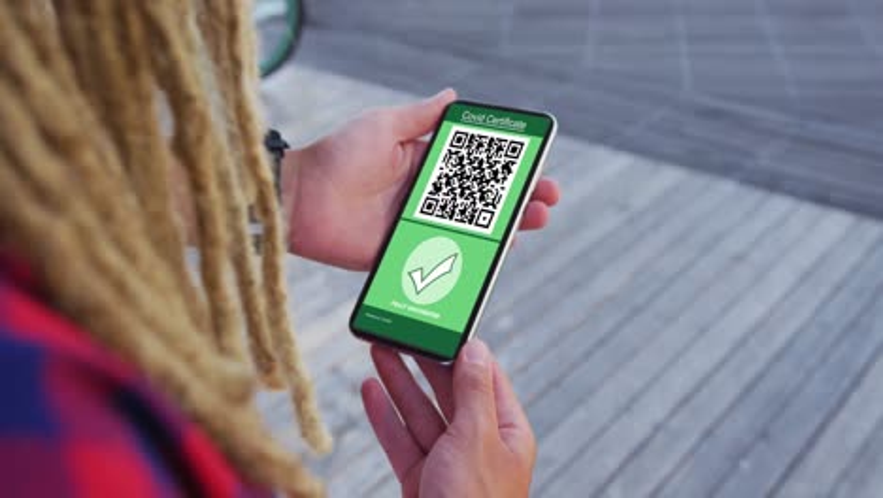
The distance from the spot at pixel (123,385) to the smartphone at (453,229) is 37.2 centimeters.
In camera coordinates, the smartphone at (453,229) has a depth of 76.3 centimeters.
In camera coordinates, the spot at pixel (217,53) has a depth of 52.9 centimeters.
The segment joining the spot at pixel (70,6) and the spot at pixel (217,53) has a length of 7.9 centimeters.
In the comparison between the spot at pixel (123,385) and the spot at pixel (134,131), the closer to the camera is the spot at pixel (123,385).
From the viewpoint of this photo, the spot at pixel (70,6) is 45.9 centimeters away.
